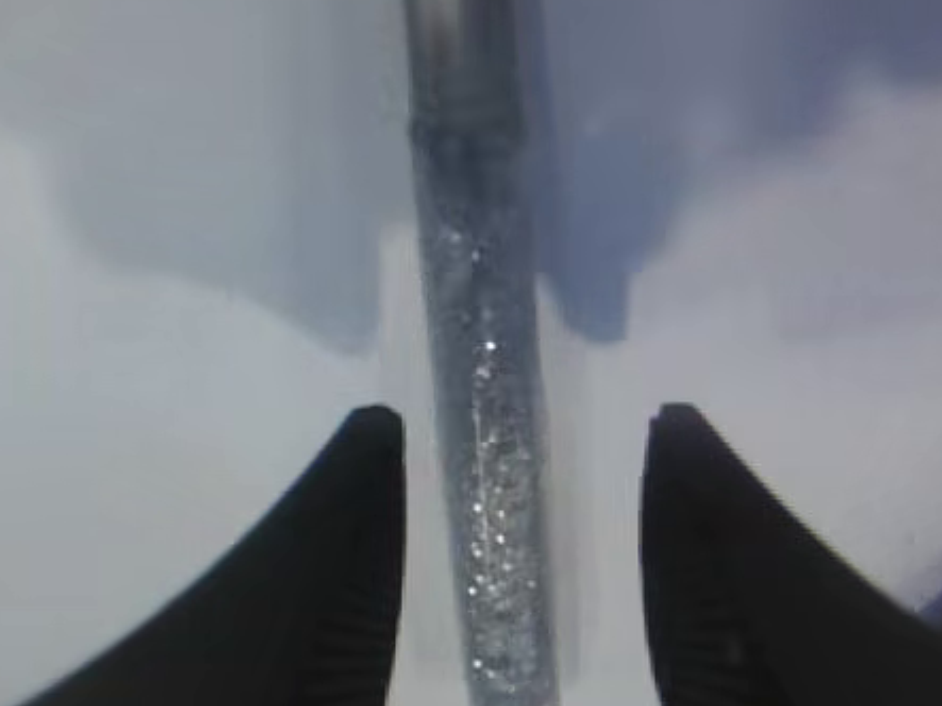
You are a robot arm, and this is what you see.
The in-plane displacement between the gripper axis and the silver glitter glue stick at (475, 368) amounts to 0.007 metres left and 0.003 metres up.
The approach depth from the fingertips to the silver glitter glue stick at (475, 368) is about 0.020 metres.
